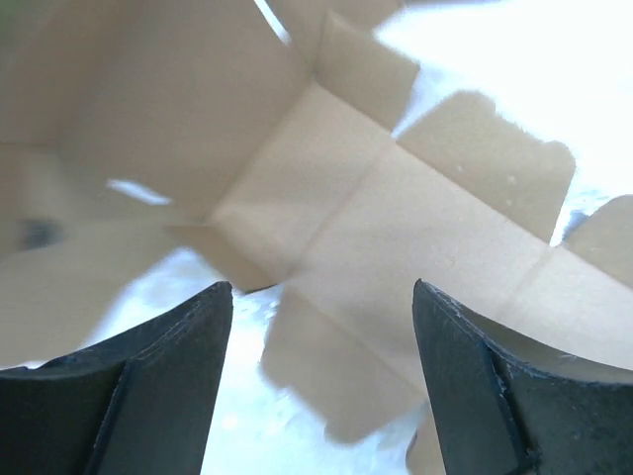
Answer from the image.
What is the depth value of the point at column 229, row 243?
0.248 m.
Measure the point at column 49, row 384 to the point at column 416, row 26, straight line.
0.244 m.
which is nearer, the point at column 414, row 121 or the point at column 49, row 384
The point at column 49, row 384.
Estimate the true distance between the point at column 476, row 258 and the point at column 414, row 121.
0.085 m.
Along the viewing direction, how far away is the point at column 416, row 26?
0.225 m.
